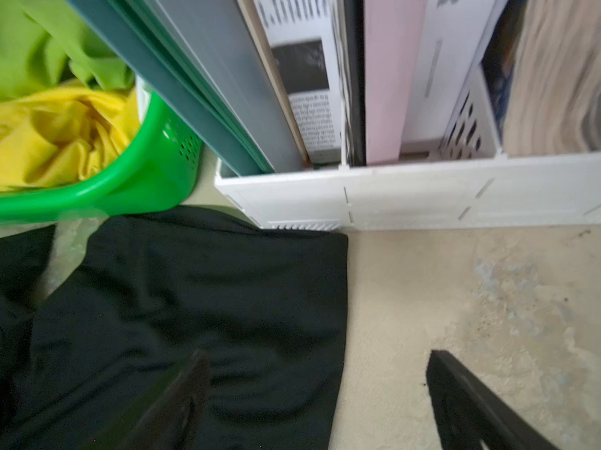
To point the jaws dead-on at the lime-green cloth located at [27, 39], how much should they move horizontally and vertically in the end effector's frame (centimetres)? Return JSON. Count right and down as positive. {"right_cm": -22.2, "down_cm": -11.9}
To point the jaws dead-on at the yellow cloth located at [45, 139], how much should they move horizontally and vertically in the end effector's frame (centimetres)? Return JSON. Count right and down as positive. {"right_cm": -19.1, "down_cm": -5.8}
Estimate the camera's range to the yellow cloth located at [45, 139]. Measure in centimetres. Return JSON. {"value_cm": 17.5}
From the wrist camera view, is the black fabric located at [185, 280] on the gripper's left side? Return JSON. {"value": true}
How far is it, along the gripper's heading, from the fingertips to the black fabric located at [185, 280] (centimetres)? Return JSON. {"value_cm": 12.8}
How far forward until the jaws are level with the lime-green cloth located at [27, 39] (centimetres)? Return JSON. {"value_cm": 16.4}
